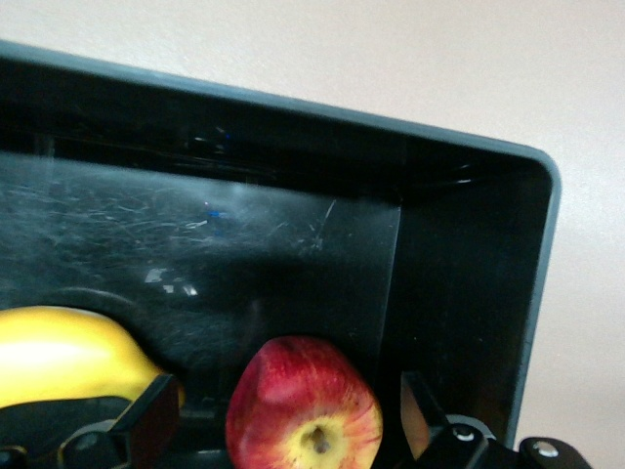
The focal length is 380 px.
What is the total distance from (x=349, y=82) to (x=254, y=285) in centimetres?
12.2

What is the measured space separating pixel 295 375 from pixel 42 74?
0.438 ft

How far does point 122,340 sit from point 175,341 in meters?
0.03

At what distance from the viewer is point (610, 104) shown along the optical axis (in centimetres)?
24.7

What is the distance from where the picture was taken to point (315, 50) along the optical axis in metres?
0.20

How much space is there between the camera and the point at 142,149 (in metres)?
0.18

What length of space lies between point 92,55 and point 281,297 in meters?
0.15

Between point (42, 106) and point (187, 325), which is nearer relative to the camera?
point (42, 106)

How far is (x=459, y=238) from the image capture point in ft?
0.55

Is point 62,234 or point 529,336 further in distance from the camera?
point 62,234

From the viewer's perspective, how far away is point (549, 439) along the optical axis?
0.321 ft

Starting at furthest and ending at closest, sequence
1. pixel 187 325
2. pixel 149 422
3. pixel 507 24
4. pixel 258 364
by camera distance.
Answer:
pixel 507 24, pixel 187 325, pixel 258 364, pixel 149 422

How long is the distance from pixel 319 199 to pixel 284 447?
12.1 centimetres

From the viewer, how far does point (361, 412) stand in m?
0.16

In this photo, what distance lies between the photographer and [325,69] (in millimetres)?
203

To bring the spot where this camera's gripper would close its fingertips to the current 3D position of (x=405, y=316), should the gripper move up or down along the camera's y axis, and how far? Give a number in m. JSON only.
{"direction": "up", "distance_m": 0.020}

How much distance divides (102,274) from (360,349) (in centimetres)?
14.7

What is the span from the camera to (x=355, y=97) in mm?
208

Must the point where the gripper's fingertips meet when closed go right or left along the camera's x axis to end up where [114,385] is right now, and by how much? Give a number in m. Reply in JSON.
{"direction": "left", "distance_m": 0.080}

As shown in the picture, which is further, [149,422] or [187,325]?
[187,325]

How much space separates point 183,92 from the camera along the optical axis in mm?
95

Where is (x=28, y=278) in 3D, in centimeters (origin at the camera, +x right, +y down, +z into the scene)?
(-13.8, 1.9, 18.1)

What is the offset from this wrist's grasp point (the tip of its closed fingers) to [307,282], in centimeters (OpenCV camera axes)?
(0.6, -3.8, 4.8)

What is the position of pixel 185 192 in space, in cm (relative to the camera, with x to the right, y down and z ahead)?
(-6.6, -2.3, 19.2)

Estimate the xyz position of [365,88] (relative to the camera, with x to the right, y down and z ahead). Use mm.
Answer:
(28, -83, 209)

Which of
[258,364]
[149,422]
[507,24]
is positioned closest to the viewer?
[149,422]

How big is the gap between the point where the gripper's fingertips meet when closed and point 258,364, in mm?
21
